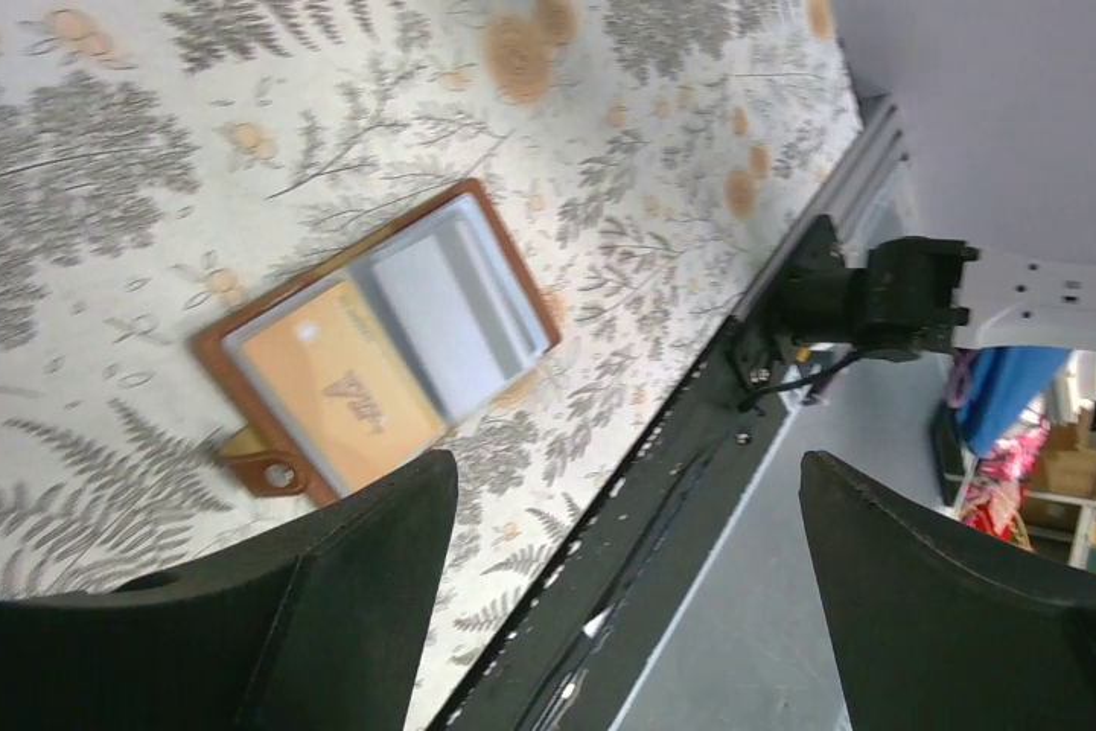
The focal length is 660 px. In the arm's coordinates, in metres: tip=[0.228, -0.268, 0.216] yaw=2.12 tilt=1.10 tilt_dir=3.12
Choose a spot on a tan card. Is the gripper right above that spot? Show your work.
Tan card: at (326, 361)
Where the gripper would land: (306, 407)
Gap right in the picture ≈ 0.008 m
Gap up in the picture ≈ 0.020 m
Picture right, in the arm's axes = (cos(yaw), sin(yaw)) = (cos(2.12), sin(2.12)) = (-0.522, 0.853)
Picture up, in the arm's axes = (-sin(yaw), cos(yaw)) = (-0.853, -0.522)
Move = gap right × picture right + gap up × picture up = 0.008 × (-0.522, 0.853) + 0.020 × (-0.853, -0.522) = (-0.021, -0.004) m
New position = tip + move = (0.228, -0.268) + (-0.021, -0.004) = (0.207, -0.272) m
Distance to move = √((-0.021)² + (-0.004)²) = 0.021 m
Lined up (within 0.02 m)? 0.021 ≥ 0.02, so no
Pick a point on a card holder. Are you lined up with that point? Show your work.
Card holder: at (375, 349)
Where the gripper would land: (306, 407)
Gap right in the picture ≈ 0.030 m
Gap up in the picture ≈ 0.025 m
Picture right, in the arm's axes = (cos(yaw), sin(yaw)) = (cos(2.12), sin(2.12)) = (-0.522, 0.853)
Picture up, in the arm's axes = (-sin(yaw), cos(yaw)) = (-0.853, -0.522)
Move = gap right × picture right + gap up × picture up = 0.030 × (-0.522, 0.853) + 0.025 × (-0.853, -0.522) = (-0.037, 0.013) m
New position = tip + move = (0.228, -0.268) + (-0.037, 0.013) = (0.191, -0.255) m
Distance to move = √((-0.037)² + 0.013²) = 0.039 m
Lined up (within 0.02 m)? 0.039 ≥ 0.02, so no
